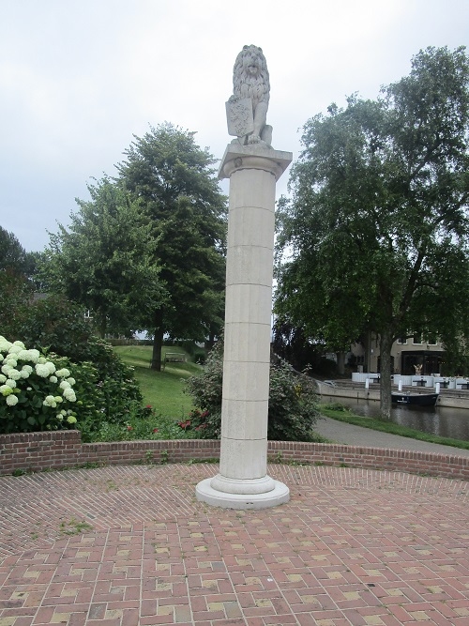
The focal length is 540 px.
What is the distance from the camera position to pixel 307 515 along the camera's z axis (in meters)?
6.08

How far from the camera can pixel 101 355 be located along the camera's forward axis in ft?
40.8

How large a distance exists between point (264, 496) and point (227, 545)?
1.42 meters

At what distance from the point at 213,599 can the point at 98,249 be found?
2121 cm

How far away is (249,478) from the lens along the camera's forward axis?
667 centimetres

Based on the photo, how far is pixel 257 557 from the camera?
189 inches

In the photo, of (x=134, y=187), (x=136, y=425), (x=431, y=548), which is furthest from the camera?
(x=134, y=187)

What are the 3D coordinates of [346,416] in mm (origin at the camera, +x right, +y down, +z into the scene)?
(4396, 4046, 21125)

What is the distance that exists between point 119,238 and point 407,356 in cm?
5326

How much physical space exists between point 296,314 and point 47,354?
43.7 ft

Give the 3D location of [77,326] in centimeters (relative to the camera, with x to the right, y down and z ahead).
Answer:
(-365, 30, 1250)

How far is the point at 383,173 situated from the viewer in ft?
63.5

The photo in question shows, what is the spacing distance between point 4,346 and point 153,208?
923 inches

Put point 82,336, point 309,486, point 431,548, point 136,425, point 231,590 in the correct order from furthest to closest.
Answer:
point 82,336, point 136,425, point 309,486, point 431,548, point 231,590

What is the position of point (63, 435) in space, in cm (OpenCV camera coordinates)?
(-252, 180, 793)

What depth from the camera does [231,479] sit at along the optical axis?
263 inches

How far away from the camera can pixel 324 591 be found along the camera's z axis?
4.21m

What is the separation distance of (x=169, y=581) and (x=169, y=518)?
1565 millimetres

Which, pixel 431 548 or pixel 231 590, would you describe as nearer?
pixel 231 590

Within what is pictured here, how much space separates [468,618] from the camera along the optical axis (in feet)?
12.7

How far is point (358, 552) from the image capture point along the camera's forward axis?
198 inches

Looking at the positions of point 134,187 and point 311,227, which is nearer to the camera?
point 311,227

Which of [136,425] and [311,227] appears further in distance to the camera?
[311,227]
